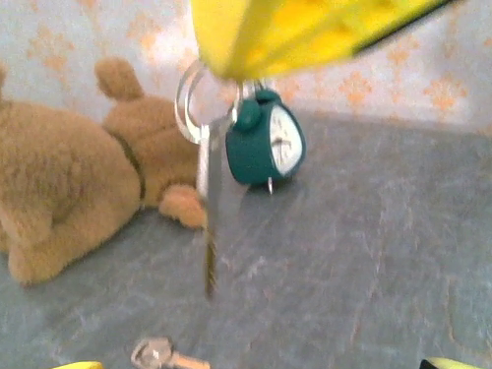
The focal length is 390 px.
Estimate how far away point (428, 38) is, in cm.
51.8
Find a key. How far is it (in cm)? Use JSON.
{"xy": [153, 354], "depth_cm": 23.8}
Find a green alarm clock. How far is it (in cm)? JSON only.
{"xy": [265, 142], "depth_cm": 38.2}
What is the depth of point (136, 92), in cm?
41.1
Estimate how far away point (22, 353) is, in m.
0.26
